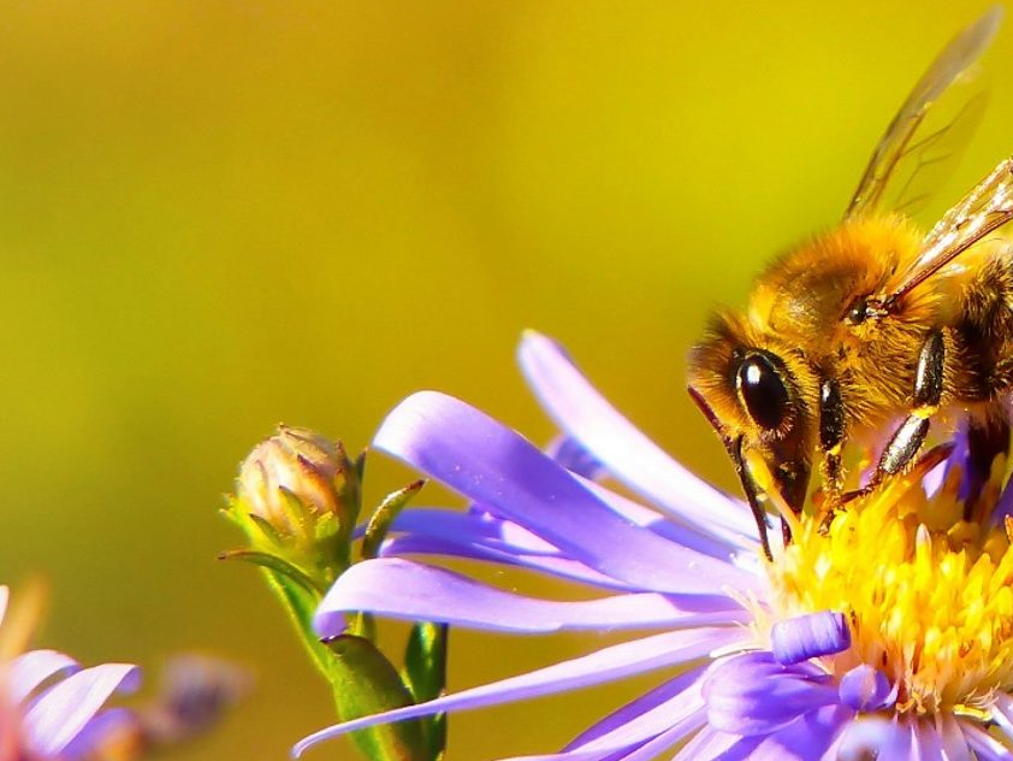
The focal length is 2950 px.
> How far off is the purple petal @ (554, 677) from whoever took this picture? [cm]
About 6.8 cm.
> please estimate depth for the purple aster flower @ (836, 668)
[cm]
About 7.2 cm.
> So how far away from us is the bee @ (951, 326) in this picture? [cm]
About 8.2 cm.
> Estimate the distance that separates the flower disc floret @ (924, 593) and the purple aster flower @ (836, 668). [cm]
About 0.4 cm.
